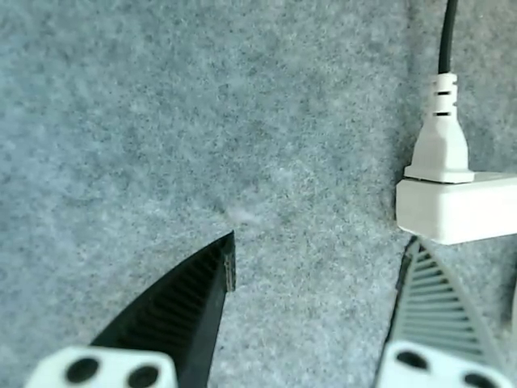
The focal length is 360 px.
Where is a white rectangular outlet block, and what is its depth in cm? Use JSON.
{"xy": [456, 208], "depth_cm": 12.5}
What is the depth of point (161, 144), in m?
0.130
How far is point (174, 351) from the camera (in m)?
0.082
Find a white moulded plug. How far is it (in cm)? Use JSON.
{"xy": [440, 141], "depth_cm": 13.0}
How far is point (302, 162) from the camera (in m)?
0.141
